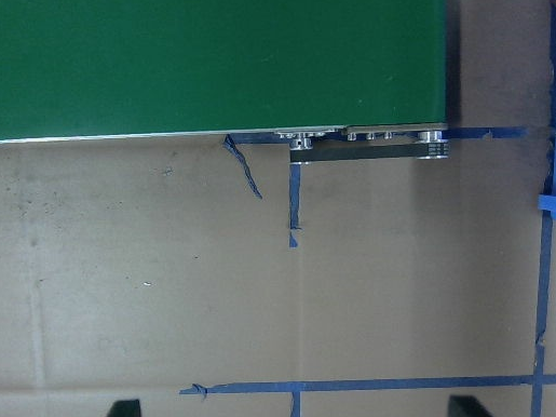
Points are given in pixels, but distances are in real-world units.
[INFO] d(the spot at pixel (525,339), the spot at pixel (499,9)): 0.31 m
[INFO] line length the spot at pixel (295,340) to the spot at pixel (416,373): 0.12 m
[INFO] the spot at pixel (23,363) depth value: 0.47 m
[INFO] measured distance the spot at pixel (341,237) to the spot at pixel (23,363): 0.33 m
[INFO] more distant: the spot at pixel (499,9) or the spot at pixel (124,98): the spot at pixel (499,9)
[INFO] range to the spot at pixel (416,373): 0.49 m
